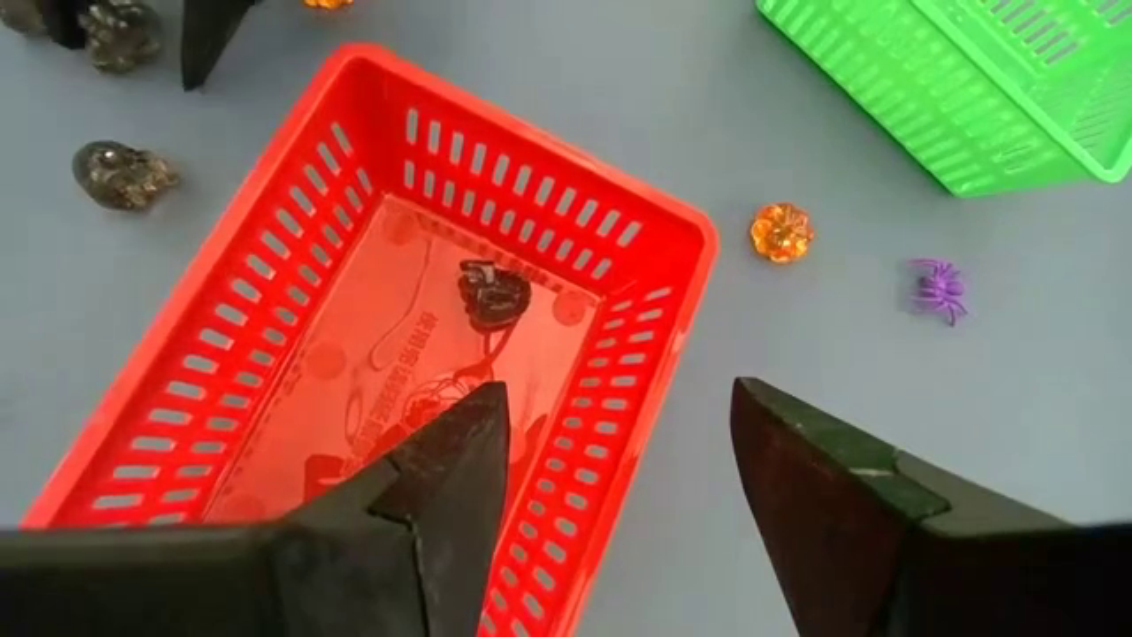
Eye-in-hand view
* **the orange pumpkin breadth (centimeters):** 2.4
* **further back: the dark trinket or the orange pumpkin:** orange pumpkin
* **the red basket near (354, 337) → the dark trinket near (492, 291) length (centimeters):** 4.7
